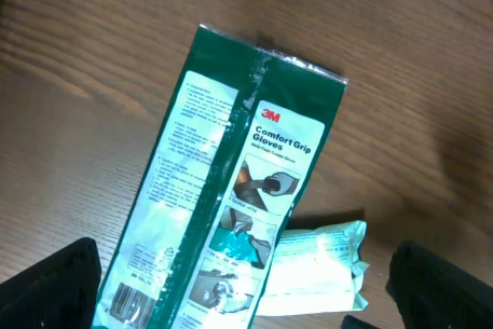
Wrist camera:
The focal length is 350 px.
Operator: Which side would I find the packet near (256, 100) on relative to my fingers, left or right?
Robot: Right.
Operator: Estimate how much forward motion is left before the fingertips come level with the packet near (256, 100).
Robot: Approximately 8.5 in.
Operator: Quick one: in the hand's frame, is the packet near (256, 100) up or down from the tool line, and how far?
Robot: 1.4 in down.
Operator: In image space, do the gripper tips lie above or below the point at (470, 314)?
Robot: Above.
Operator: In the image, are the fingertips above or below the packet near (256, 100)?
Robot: Below.
